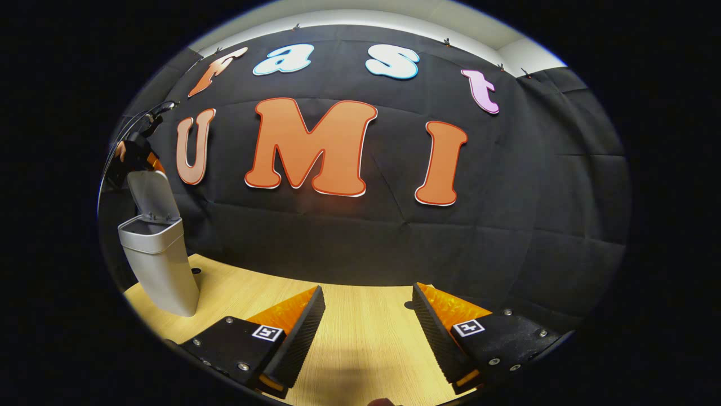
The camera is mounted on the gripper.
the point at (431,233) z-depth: 56 cm
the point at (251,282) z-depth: 52 cm
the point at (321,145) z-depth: 45 cm
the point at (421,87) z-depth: 43 cm
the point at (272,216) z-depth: 51 cm
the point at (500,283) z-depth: 63 cm
